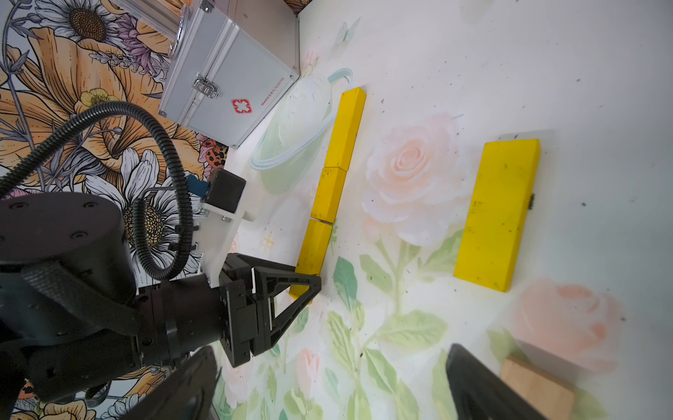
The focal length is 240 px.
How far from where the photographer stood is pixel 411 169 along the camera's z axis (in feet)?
0.73

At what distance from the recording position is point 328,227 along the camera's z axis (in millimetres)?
275

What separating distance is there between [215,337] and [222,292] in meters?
0.04

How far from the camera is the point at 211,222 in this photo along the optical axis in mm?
209

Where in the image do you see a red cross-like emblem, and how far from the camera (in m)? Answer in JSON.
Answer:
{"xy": [242, 106], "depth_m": 0.479}

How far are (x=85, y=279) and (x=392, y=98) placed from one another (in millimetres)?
285

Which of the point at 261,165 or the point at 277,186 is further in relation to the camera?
the point at 261,165

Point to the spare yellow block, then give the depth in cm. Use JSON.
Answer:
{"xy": [496, 214], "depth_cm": 15.5}

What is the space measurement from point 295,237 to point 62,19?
2.083 ft

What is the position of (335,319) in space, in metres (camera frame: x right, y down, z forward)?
(0.006, 0.098, 0.249)

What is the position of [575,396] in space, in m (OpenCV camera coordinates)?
(0.129, 0.086, 0.123)

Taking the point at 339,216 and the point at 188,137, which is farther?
the point at 188,137

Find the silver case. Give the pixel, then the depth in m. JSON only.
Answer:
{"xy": [233, 83], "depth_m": 0.433}

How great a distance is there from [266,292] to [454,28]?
286 millimetres

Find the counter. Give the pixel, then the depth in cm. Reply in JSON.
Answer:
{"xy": [545, 72], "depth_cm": 16.3}

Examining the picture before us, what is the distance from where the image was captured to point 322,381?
0.801 ft

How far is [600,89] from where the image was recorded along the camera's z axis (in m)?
0.14

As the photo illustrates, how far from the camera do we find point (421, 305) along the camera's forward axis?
0.622ft

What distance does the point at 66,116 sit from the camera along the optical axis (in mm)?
477

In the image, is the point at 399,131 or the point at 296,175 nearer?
the point at 399,131

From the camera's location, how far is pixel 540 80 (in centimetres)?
16.5
